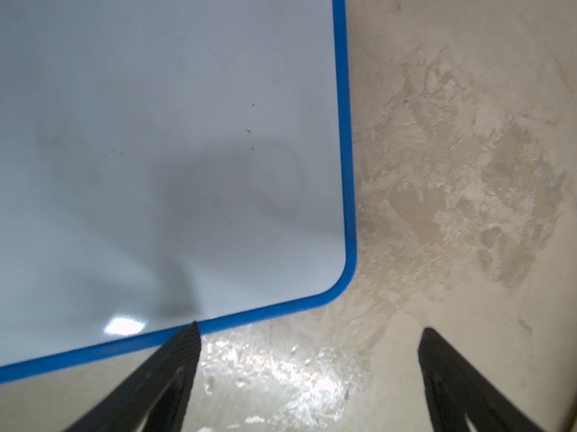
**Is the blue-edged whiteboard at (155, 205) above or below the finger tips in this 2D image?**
Above

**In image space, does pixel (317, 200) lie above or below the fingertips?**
Above

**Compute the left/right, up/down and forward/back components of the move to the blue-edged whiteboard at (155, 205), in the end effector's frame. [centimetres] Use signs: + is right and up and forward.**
(-5.9, 4.1, 2.4)

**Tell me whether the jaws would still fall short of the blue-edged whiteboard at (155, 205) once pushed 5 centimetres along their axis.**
No

